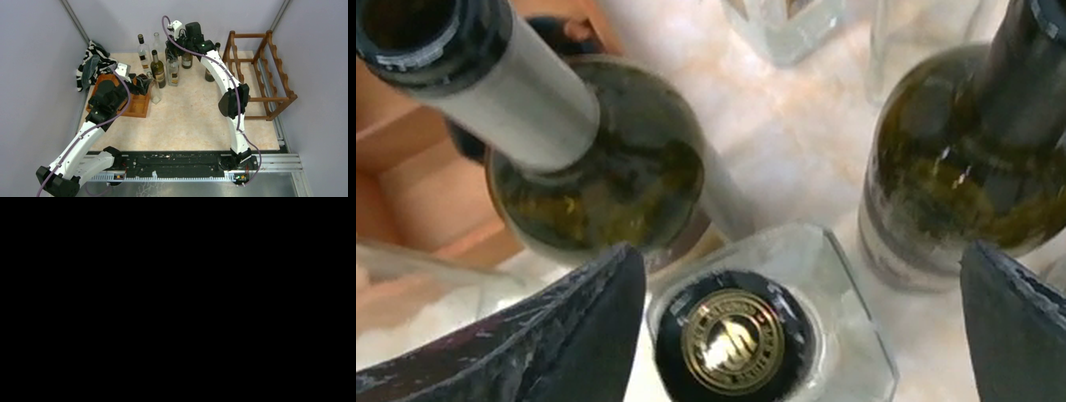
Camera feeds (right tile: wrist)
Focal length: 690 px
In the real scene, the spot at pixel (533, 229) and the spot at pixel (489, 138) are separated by 60 millimetres, point to point.
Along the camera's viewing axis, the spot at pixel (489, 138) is 173 millimetres out.
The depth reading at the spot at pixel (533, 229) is 228 millimetres.
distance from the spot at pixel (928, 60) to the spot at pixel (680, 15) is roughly 262 millimetres
